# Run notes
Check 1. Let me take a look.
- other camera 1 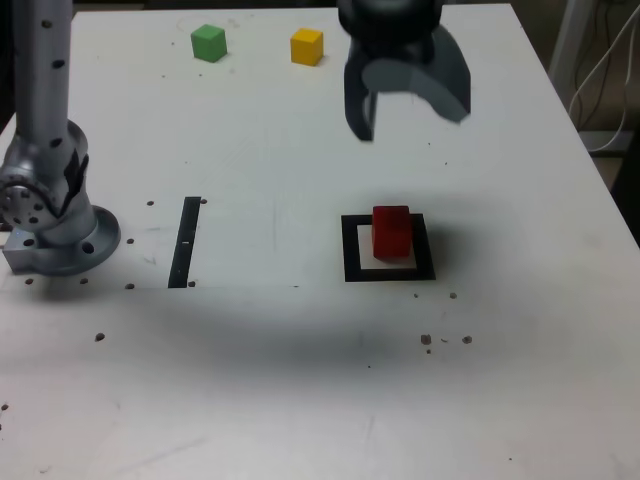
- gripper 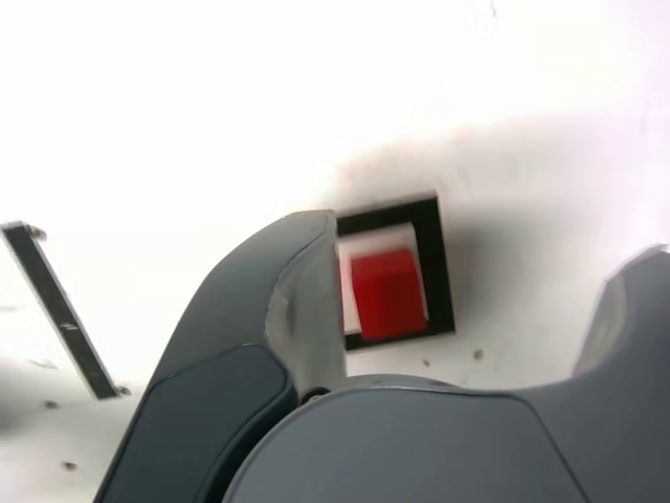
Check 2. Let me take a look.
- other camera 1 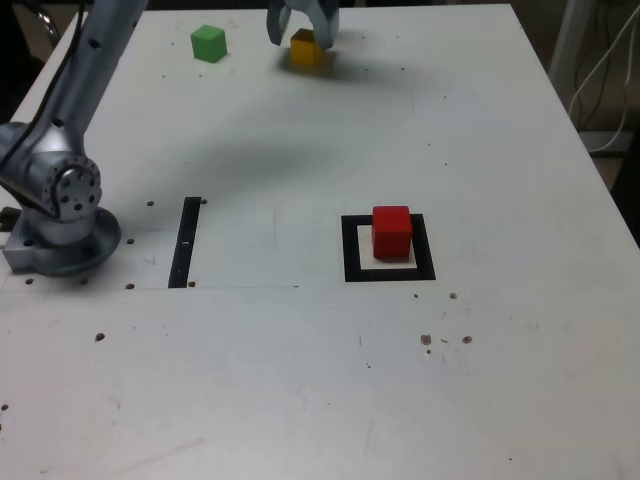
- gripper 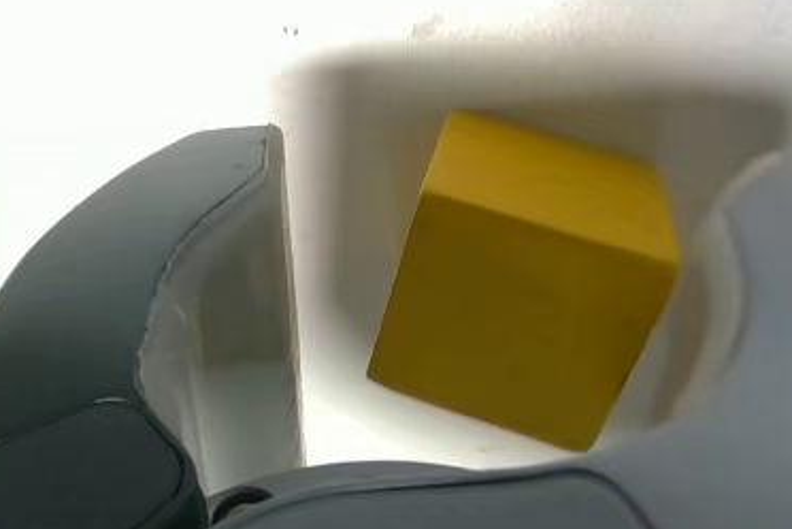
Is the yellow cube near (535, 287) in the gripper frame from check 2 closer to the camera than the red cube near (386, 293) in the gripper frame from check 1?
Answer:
Yes
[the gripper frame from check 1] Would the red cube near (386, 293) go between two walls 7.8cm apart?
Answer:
Yes
